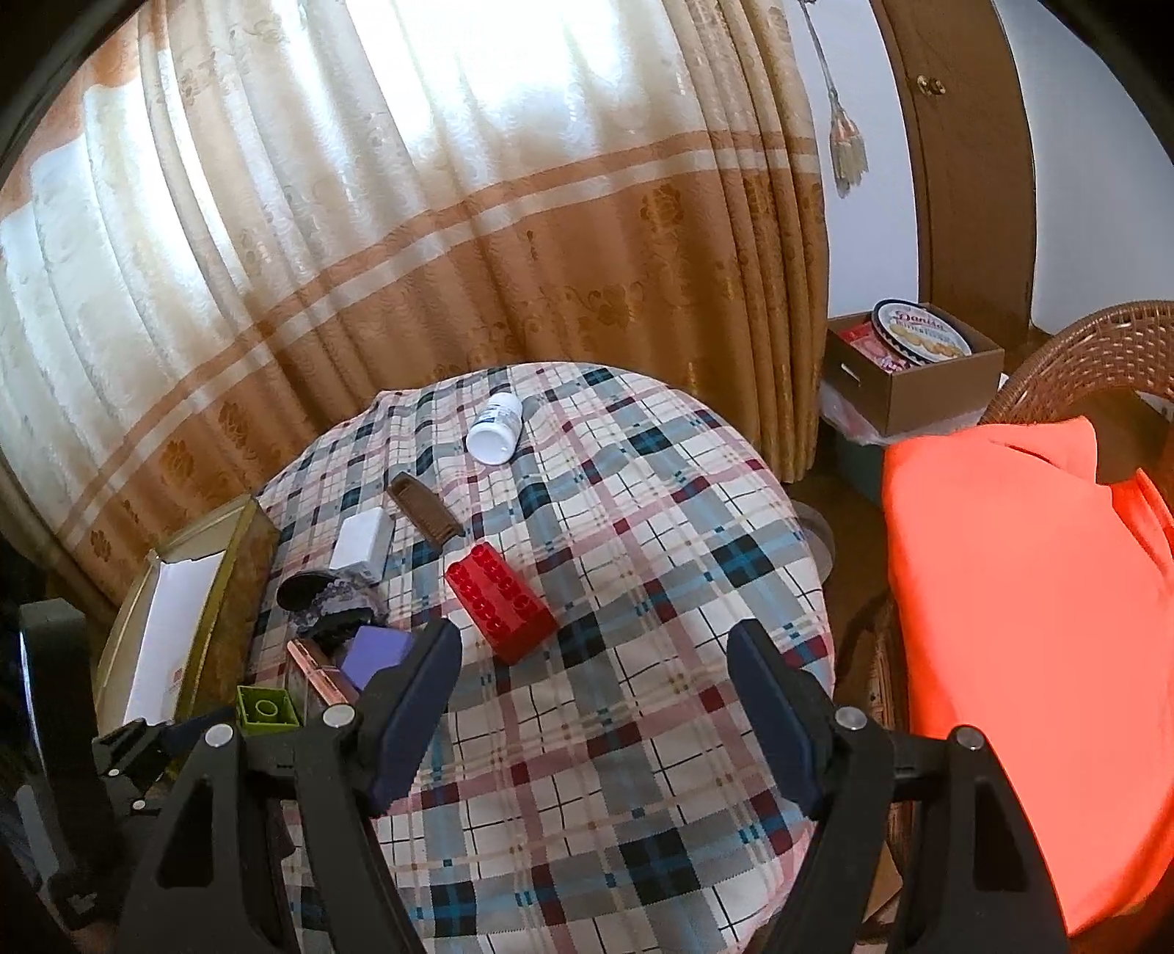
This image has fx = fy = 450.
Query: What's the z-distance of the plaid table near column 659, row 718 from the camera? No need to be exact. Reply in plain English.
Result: Estimated at 15cm.
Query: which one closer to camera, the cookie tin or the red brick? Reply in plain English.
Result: The closer one is the red brick.
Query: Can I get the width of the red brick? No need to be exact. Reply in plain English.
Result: Best guess: 3cm.
